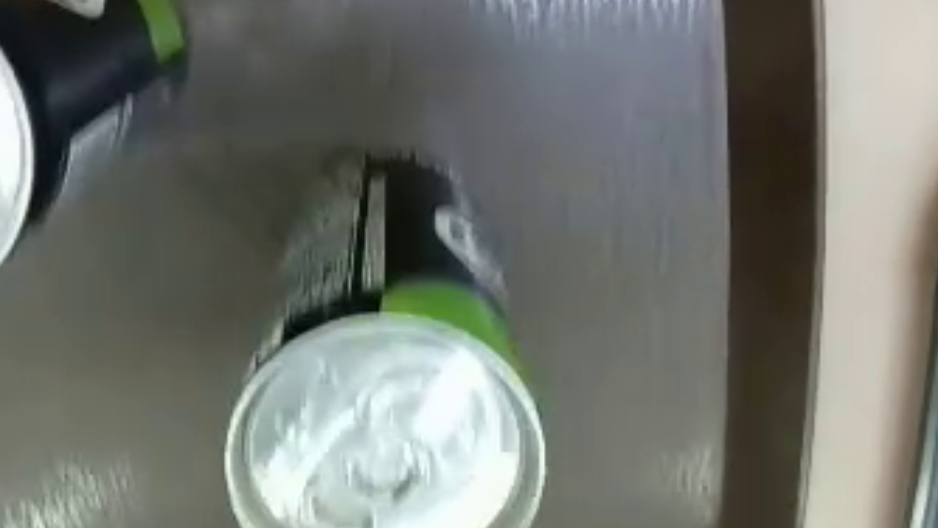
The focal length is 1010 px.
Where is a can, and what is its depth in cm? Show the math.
Pixel: (388, 447)
Edges: (264, 341), (540, 430)
Size in pixels = √((540 − 264)² + (430 − 341)²) = 290 px
Physical size ≈ 4.7 cm
Depth = focal length × physical size ÷ size in pixels = 1010 × 4.7 ÷ 290 = 16.4 cm
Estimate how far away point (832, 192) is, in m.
0.26
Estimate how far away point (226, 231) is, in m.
0.27
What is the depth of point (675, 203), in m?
0.26
